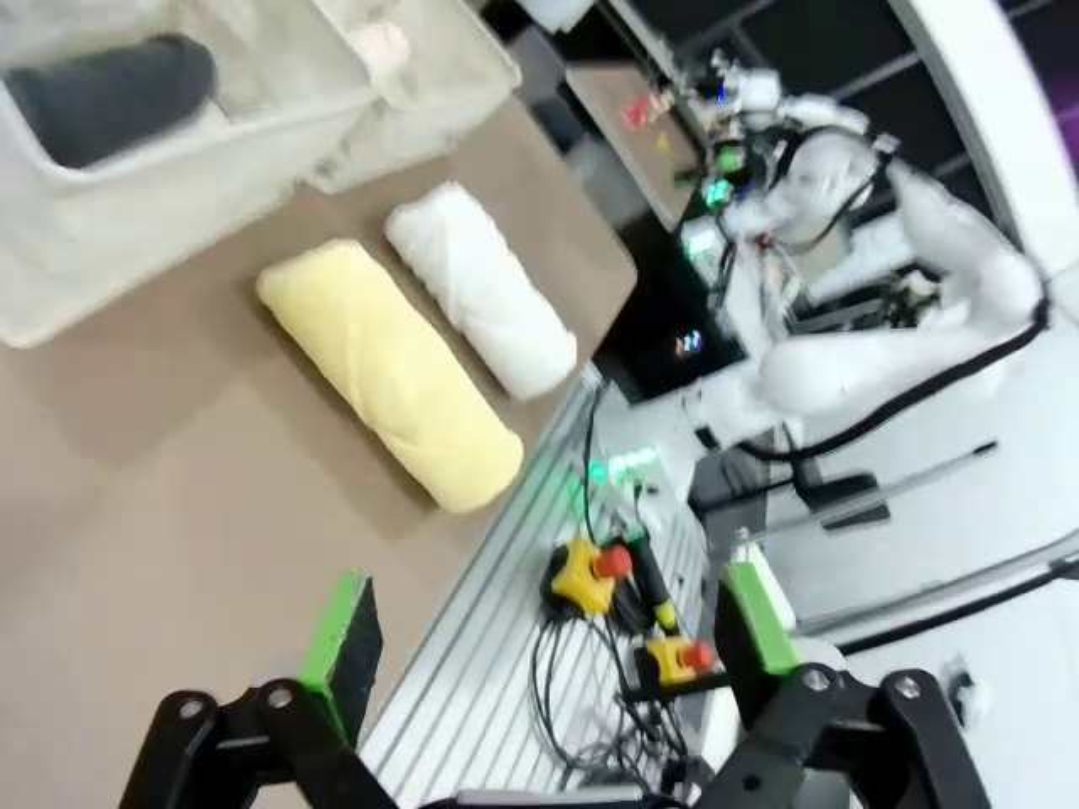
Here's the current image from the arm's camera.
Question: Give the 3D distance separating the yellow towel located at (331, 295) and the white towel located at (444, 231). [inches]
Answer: 6.1

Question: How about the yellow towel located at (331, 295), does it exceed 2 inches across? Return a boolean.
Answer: true

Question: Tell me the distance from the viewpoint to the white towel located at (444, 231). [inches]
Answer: 19.9

